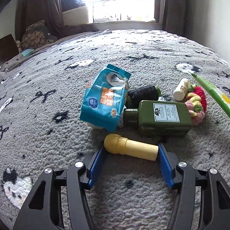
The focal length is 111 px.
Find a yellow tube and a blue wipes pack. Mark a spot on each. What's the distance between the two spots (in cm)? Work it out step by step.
Yellow tube: at (131, 147), depth ≈ 10.2 cm
Blue wipes pack: at (104, 97), depth ≈ 12.1 cm
Gap in the image plane ≈ 6.0 cm
Depth gap = 12.1 − 10.2 = 1.9 cm
Distance = √(gap in the image plane² + depth gap²) = √(6.0² + 1.9²) = 6.3 cm
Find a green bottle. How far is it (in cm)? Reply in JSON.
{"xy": [159, 118], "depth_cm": 11.6}
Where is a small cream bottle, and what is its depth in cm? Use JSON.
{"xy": [181, 89], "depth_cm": 16.1}
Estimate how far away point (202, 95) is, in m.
0.15
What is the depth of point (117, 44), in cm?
39.2
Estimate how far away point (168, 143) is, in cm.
12.0
